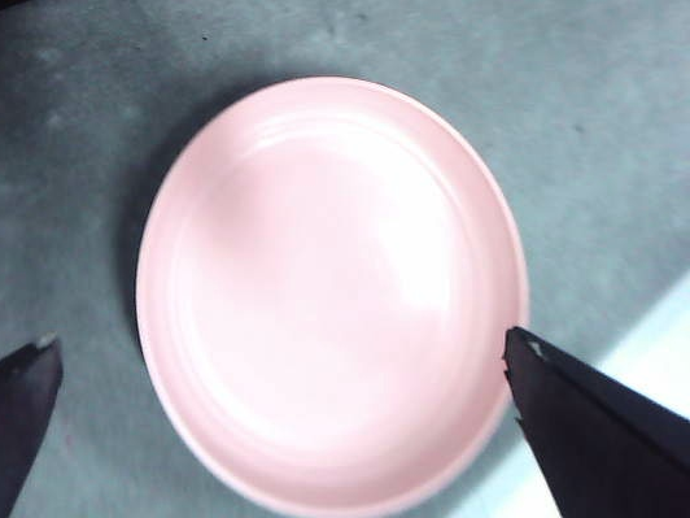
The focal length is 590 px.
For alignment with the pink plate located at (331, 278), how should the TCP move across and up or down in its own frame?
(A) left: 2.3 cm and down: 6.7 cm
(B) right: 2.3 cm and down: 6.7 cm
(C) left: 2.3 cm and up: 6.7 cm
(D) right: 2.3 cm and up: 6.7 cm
(B) right: 2.3 cm and down: 6.7 cm

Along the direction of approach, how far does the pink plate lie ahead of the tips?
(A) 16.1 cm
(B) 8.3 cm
(A) 16.1 cm

